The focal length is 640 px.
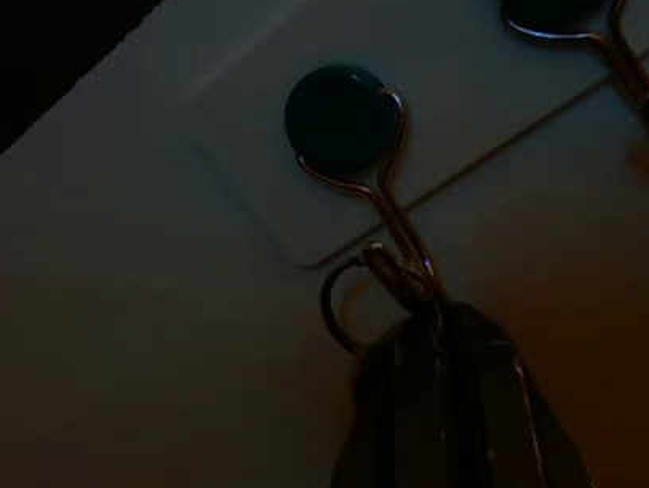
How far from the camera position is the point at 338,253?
12.7 cm

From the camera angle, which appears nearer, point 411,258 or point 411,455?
point 411,455

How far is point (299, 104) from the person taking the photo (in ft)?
0.396

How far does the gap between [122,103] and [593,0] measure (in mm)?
94

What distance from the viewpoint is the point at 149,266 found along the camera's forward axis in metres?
0.142

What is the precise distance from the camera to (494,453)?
70 millimetres

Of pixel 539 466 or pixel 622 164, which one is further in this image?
pixel 622 164

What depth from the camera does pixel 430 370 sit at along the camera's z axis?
0.276 feet

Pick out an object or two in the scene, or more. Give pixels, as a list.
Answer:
- small metal ring (346, 306)

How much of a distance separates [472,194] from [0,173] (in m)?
0.104

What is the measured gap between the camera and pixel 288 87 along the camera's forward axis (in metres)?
0.125

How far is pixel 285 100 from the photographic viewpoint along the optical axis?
126mm

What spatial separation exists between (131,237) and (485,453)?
96 mm

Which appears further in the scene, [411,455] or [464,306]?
[464,306]

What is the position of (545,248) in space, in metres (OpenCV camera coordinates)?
(0.041, 0.001, 0.116)

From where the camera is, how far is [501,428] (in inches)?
2.90

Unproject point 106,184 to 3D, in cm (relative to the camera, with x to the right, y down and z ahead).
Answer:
(-4.6, -1.2, 14.2)
